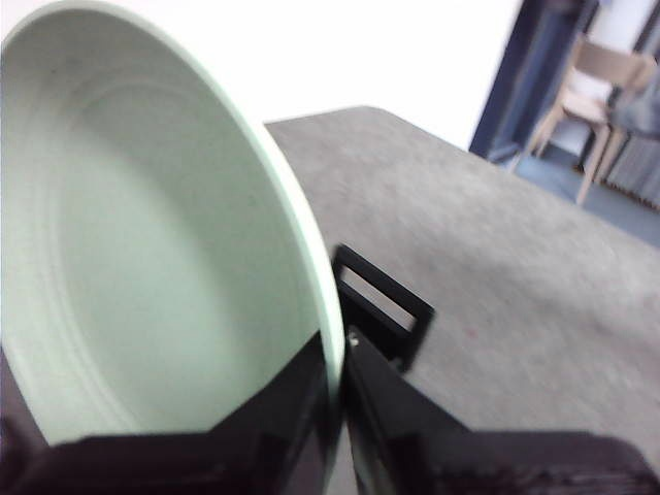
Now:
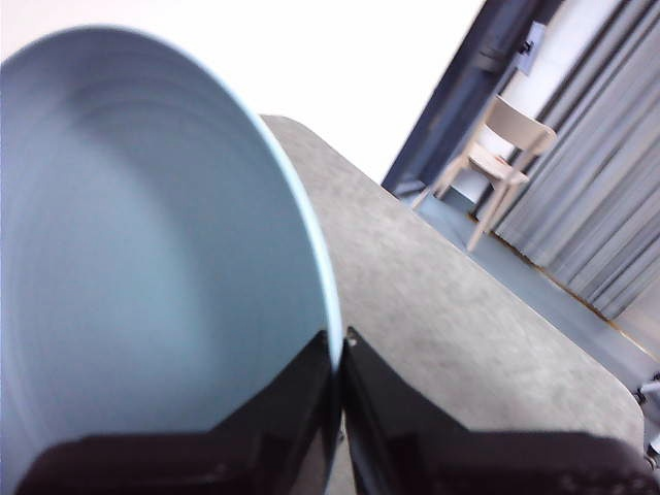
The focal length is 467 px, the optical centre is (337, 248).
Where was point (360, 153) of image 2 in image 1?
[440, 124]
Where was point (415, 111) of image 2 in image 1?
[489, 73]
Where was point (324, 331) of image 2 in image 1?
on the gripper
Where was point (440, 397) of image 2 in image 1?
[527, 305]
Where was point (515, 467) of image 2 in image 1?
on the gripper
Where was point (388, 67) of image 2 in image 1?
[453, 38]
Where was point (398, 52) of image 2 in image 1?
[460, 21]
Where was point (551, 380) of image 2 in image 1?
[642, 288]
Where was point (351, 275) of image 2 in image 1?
[438, 222]
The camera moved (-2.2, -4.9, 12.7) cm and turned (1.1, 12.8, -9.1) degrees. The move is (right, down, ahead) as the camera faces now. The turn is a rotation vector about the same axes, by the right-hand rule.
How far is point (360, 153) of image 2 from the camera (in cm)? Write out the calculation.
Match in image 1: (440, 124)
Lens distortion: small
Without the rotation = (440, 124) rotated by (-1.1, -12.8, 9.1) degrees = (351, 146)
Shift in x = 351 - 360 = -9 px, too small to triangulate
Estimated depth ≈ 130.6 cm
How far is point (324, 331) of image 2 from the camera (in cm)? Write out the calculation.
Match in image 1: it moves with the camera, so can't triangulate
Estimated depth ≈ 12.8 cm
